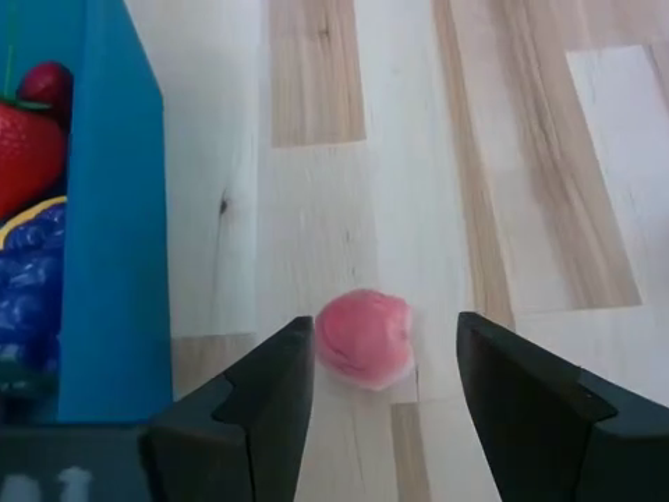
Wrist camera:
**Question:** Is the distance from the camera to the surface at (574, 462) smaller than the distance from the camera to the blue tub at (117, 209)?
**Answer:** yes

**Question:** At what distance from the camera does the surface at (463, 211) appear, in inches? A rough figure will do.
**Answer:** ~7 in

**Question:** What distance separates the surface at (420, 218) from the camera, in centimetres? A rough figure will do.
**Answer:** ~17 cm

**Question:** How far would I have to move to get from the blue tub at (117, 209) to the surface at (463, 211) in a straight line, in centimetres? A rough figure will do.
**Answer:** ~12 cm

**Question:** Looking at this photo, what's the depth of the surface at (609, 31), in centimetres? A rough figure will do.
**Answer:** ~19 cm

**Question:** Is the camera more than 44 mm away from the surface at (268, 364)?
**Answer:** yes

